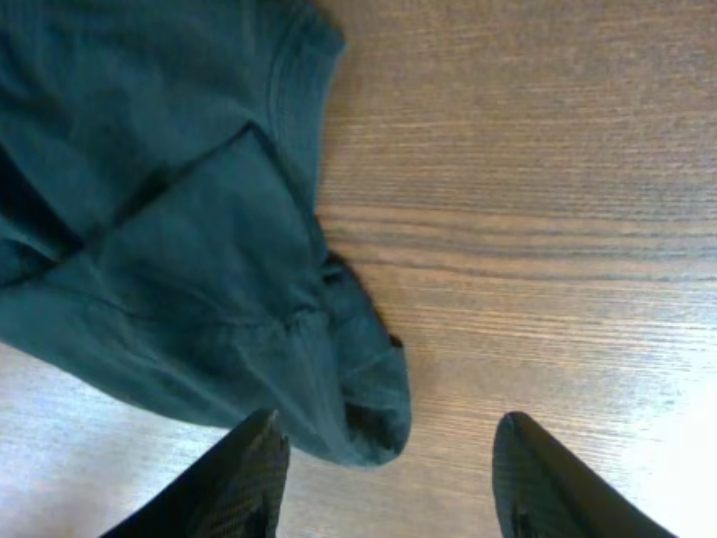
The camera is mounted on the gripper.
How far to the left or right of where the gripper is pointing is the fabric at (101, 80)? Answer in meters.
0.151 left
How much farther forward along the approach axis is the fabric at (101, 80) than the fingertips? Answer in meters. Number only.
0.212
